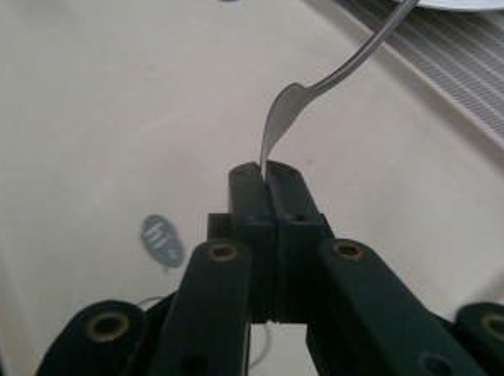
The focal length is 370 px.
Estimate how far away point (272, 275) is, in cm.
8.0
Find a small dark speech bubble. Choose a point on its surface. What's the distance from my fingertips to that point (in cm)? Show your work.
Where the fingertips would meet: at (257, 193), depth ≈ 11.2 cm
Small dark speech bubble: at (162, 244), depth ≈ 19.3 cm
Ahead = object depth − fingertip depth = 19.3 − 11.2 = 8.1 cm
Right of the fingertips ≈ -4.3 cm
Down from the fingertips ≈ 3.1 cm
Distance = √(ahead² + right² + down²) = √(8.1² + (-4.3)² + 3.1²) = 9.7 cm
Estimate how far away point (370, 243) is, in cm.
18.8
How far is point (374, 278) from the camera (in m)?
0.064
